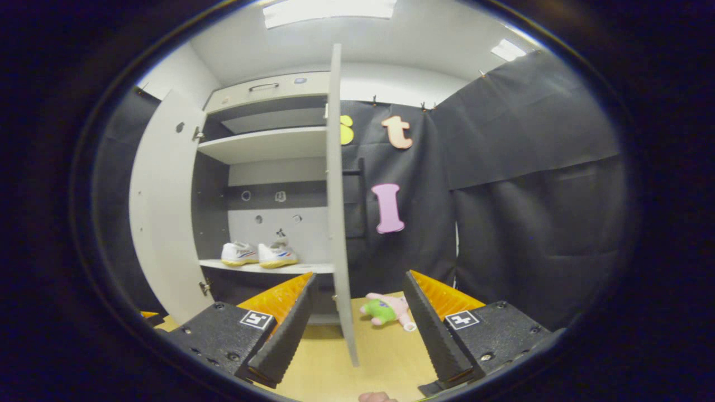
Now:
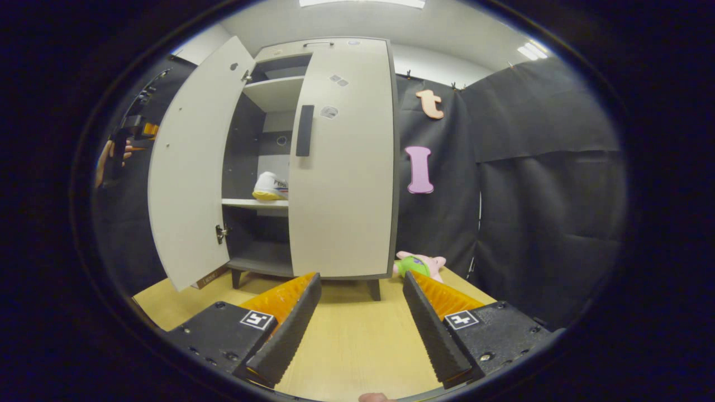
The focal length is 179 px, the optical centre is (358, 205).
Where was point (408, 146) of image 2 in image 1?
[374, 184]
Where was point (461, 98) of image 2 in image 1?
[431, 120]
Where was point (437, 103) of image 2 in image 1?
[404, 130]
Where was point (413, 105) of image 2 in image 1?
[379, 137]
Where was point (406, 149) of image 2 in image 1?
[373, 189]
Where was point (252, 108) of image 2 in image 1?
[213, 163]
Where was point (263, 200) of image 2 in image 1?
[232, 266]
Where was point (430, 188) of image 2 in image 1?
[400, 226]
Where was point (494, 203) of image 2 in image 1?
[471, 230]
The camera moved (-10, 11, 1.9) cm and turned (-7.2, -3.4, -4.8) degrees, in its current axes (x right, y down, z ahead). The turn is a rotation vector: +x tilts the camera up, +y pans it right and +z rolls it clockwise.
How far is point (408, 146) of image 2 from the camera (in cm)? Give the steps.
Same point in image 1: (374, 184)
Lens distortion: too large to triangulate
Depth by eye ≈ 79.6 cm
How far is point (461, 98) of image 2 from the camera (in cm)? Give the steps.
Same point in image 1: (431, 120)
Lens distortion: too large to triangulate
Depth by eye ≈ 78.8 cm
